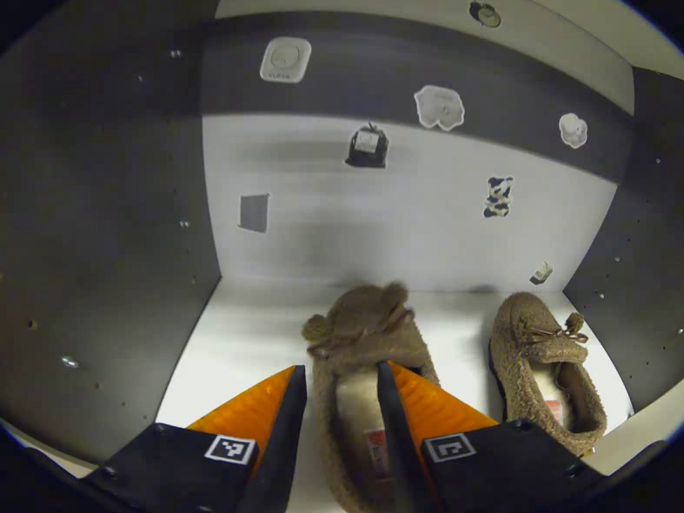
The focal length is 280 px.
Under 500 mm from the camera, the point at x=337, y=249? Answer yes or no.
yes

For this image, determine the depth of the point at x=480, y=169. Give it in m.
around 0.249 m

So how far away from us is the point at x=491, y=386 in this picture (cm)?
around 22.3 cm

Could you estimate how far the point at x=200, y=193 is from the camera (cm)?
around 24.5 cm

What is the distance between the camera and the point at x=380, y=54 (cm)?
around 18.0 cm

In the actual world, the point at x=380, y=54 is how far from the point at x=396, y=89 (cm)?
around 4.1 cm

